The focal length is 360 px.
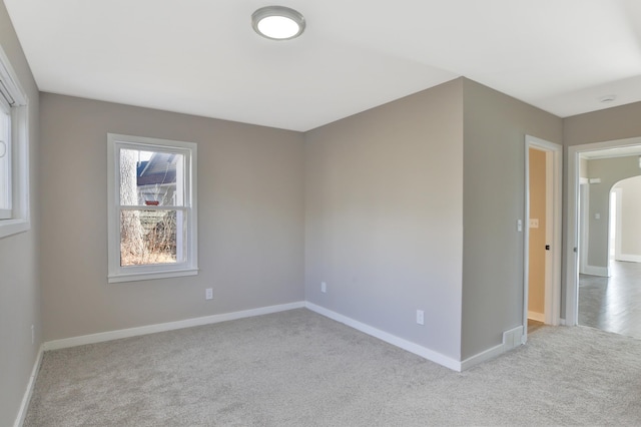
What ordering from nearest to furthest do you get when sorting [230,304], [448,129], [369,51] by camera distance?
[369,51] → [448,129] → [230,304]

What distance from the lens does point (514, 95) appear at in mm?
3352

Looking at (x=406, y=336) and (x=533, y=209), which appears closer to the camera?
(x=406, y=336)

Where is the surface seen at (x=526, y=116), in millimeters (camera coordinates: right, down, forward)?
(2058, -966, 3555)

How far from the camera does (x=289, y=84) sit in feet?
10.2

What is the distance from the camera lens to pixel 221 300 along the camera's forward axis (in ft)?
14.0

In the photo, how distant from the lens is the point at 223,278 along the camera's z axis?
428 cm

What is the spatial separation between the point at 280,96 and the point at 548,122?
290 cm

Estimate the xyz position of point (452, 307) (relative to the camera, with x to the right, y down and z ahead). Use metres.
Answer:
(1.10, 0.78, 2.98)

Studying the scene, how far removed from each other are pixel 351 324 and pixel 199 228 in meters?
2.06

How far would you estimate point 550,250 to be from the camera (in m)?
4.11

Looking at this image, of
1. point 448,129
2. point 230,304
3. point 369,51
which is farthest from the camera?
point 230,304

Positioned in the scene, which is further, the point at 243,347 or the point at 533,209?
the point at 533,209

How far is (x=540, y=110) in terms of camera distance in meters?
3.75

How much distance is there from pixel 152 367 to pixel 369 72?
9.81 ft

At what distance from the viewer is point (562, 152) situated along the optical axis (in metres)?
4.07

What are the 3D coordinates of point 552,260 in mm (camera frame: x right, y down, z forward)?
(2672, 537, 4098)

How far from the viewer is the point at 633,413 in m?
2.30

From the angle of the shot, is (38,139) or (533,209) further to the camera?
(533,209)

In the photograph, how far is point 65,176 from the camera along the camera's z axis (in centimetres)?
338

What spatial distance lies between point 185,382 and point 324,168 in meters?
2.83

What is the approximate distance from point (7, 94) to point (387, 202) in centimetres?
303

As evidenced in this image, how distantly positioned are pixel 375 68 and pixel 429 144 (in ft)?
2.83
